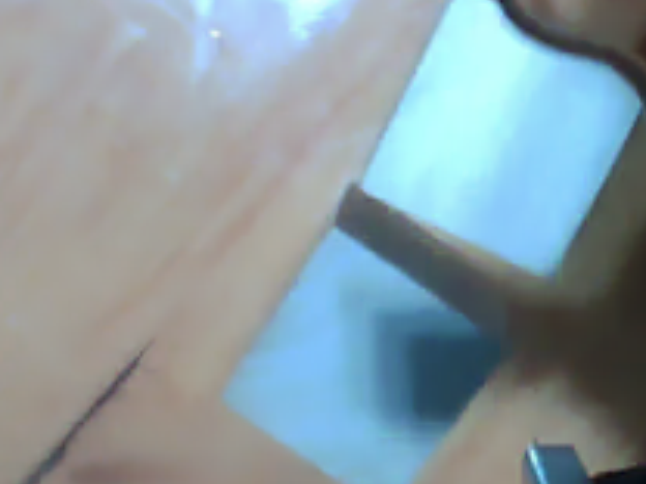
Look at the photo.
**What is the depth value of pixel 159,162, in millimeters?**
363

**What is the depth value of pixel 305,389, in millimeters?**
318

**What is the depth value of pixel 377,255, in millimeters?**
311

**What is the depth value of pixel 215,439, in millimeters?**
379

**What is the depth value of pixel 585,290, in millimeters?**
361

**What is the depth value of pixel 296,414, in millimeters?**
320

